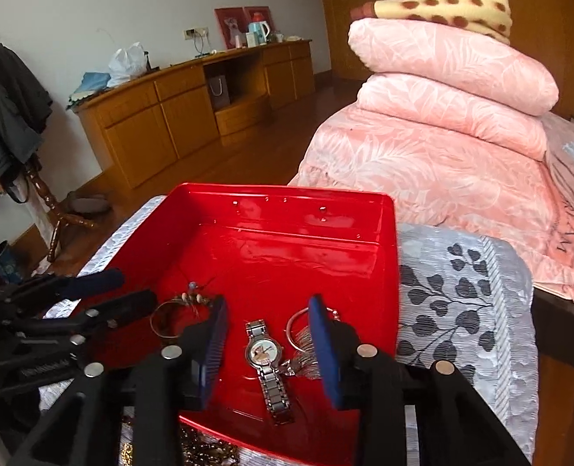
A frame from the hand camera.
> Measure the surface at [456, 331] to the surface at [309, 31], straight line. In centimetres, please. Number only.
381.7
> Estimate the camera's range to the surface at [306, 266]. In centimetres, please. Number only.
27.7
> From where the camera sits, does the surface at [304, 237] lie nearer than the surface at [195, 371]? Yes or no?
no
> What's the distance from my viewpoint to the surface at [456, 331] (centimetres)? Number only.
19.6
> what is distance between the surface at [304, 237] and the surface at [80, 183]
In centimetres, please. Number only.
186.9
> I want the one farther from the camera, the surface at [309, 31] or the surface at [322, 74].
surface at [322, 74]
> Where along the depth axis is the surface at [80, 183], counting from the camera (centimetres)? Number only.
143.1
